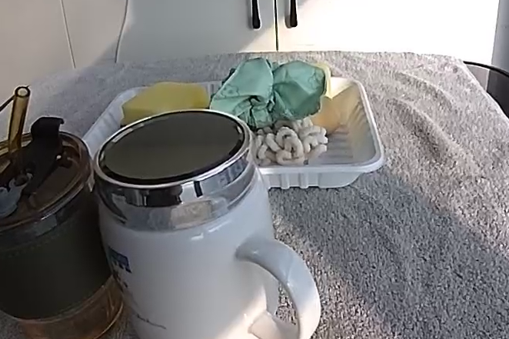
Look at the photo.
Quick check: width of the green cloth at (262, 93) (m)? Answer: About 0.058 m across.
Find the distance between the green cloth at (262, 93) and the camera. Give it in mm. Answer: The depth is 375 mm.
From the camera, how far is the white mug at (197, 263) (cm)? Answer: Roughly 20.4 cm from the viewpoint.
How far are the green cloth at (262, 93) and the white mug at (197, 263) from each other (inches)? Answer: 8.4 in or so.
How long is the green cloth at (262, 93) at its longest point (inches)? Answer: Around 3.4 in long.
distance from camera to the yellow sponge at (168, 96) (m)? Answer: Around 0.424 m.
